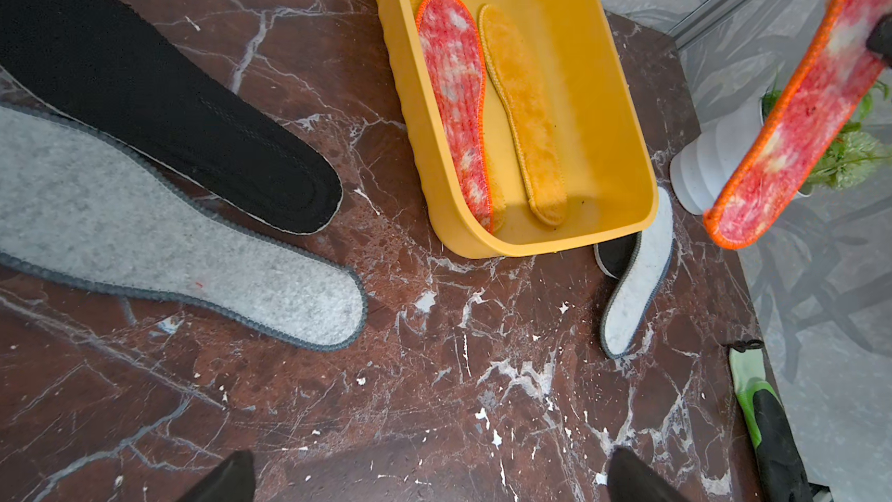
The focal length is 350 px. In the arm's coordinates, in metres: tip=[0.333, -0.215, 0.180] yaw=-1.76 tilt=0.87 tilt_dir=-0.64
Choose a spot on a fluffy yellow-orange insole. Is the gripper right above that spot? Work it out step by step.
Fluffy yellow-orange insole: pixel (513, 68)
Where the gripper would land: (320, 416)
Error right in the image: about 0.167 m
Error up in the image: about 0.320 m
Image right, in the arm's axes = (cos(yaw), sin(yaw)) = (cos(-1.76), sin(-1.76)) = (-0.188, -0.982)
Image up, in the arm's axes = (-sin(yaw), cos(yaw)) = (0.982, -0.188)
Move = error right * image right + error up * image up = 0.167 * (-0.188, -0.982) + 0.320 * (0.982, -0.188) = (0.283, -0.224) m
Target = tip + move = (0.333, -0.215) + (0.283, -0.224) = (0.616, -0.439) m
Length of the move = sqrt(0.283^2 + (-0.224)^2) = 0.361 m
Lined up (within 0.02 m)? 0.361 >= 0.02, so no
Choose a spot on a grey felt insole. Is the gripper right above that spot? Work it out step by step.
Grey felt insole: pixel (48, 197)
Where the gripper would land: (320, 416)
Error right in the image: about -0.157 m
Error up in the image: about 0.112 m
Image right, in the arm's axes = (cos(yaw), sin(yaw)) = (cos(-1.76), sin(-1.76)) = (-0.188, -0.982)
Image up, in the arm's axes = (-sin(yaw), cos(yaw)) = (0.982, -0.188)
Move = error right * image right + error up * image up = -0.157 * (-0.188, -0.982) + 0.112 * (0.982, -0.188) = (0.140, 0.133) m
Target = tip + move = (0.333, -0.215) + (0.140, 0.133) = (0.473, -0.082) m
Length of the move = sqrt(0.140^2 + 0.133^2) = 0.193 m
Lined up (within 0.02 m)? 0.193 >= 0.02, so no
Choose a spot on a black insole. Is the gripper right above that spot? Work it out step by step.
Black insole: pixel (66, 38)
Where the gripper would land: (320, 416)
Error right in the image: about -0.169 m
Error up in the image: about 0.207 m
Image right, in the arm's axes = (cos(yaw), sin(yaw)) = (cos(-1.76), sin(-1.76)) = (-0.188, -0.982)
Image up, in the arm's axes = (-sin(yaw), cos(yaw)) = (0.982, -0.188)
Move = error right * image right + error up * image up = -0.169 * (-0.188, -0.982) + 0.207 * (0.982, -0.188) = (0.235, 0.127) m
Target = tip + move = (0.333, -0.215) + (0.235, 0.127) = (0.568, -0.088) m
Length of the move = sqrt(0.235^2 + 0.127^2) = 0.267 m
Lined up (within 0.02 m)? 0.267 >= 0.02, so no
